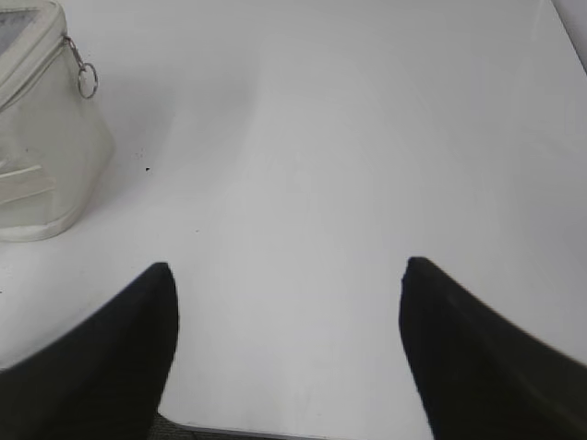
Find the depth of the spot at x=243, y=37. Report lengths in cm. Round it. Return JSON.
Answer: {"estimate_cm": 54}
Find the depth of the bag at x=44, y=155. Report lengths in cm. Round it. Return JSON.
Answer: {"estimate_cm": 31}
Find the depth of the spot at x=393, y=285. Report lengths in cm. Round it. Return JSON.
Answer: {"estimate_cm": 35}
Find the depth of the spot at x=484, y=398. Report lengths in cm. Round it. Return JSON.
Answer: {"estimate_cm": 8}
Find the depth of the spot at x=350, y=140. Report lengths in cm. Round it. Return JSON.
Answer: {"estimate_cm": 44}
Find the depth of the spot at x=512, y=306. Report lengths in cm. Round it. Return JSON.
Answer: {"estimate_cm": 34}
